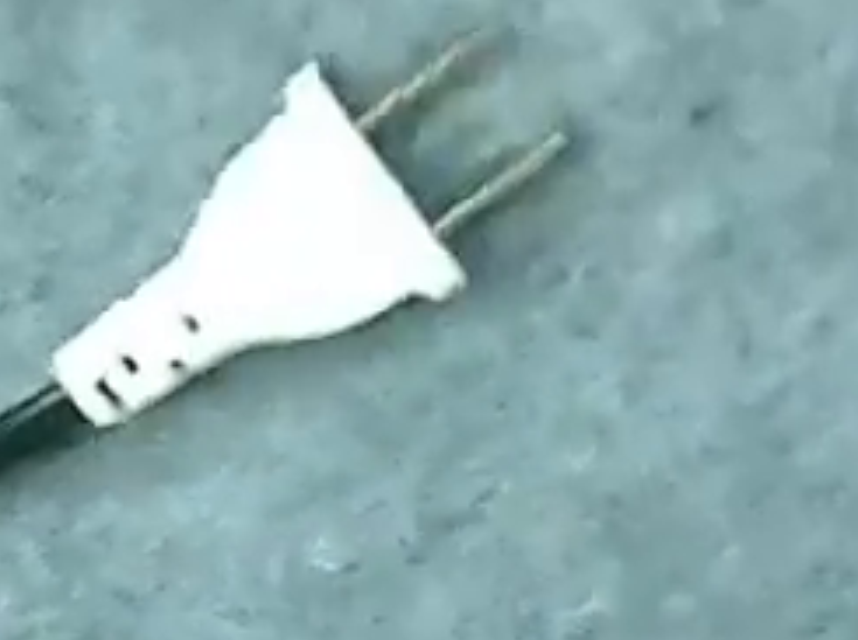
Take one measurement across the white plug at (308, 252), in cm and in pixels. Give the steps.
Real size ≈ 2.1 cm
Opposite edges: (218, 175), (380, 313)
Size in the image = √((380 - 218)² + (313 - 175)²) = 213 px
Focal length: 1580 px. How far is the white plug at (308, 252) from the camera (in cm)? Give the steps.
Distance = focal length × real size / size in the image = 1580 × 2.1 / 213 = 15.6 cm
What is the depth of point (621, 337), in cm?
16.6
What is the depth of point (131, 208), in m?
0.15
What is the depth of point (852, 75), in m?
0.15
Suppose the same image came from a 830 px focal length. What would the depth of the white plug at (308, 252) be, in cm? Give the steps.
Distance = focal length × real size / size in the image = 830 × 2.1 / 213 = 8.2 cm
